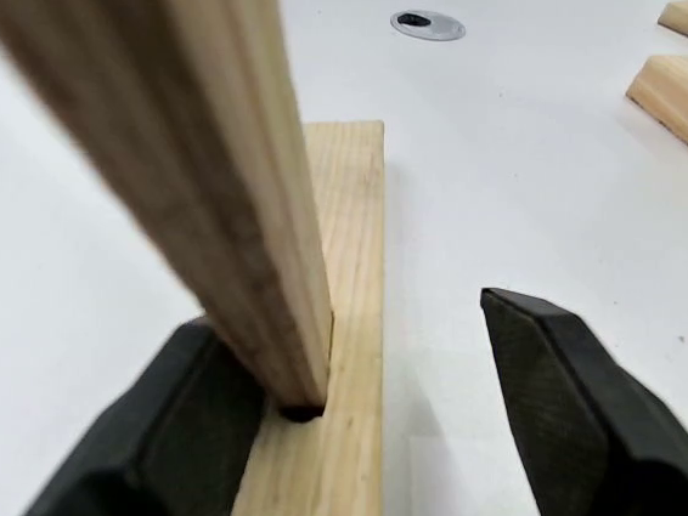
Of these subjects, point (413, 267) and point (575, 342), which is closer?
point (575, 342)

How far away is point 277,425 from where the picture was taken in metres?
0.075

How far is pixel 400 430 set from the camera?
0.326ft

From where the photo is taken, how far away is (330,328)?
8.5 cm

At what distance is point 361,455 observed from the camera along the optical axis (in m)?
0.072

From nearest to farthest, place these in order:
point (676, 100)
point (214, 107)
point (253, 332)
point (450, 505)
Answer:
1. point (214, 107)
2. point (253, 332)
3. point (450, 505)
4. point (676, 100)

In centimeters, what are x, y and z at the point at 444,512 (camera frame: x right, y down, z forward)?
(2.5, 6.4, 8.6)

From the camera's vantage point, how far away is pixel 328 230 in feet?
0.391

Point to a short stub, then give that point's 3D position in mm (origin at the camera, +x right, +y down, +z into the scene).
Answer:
(196, 160), at (-13, -9, 35)

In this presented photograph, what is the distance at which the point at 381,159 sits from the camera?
0.146m

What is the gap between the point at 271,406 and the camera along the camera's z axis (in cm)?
7.6

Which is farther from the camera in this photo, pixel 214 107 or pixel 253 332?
pixel 253 332

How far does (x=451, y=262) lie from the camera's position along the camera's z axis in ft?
0.465

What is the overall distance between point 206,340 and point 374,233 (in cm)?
6.7

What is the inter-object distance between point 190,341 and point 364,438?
4.0 cm

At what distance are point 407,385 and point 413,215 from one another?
0.254 ft

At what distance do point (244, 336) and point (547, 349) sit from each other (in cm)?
5.1

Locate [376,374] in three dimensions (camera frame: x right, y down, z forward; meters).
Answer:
(0.008, 0.027, 0.084)
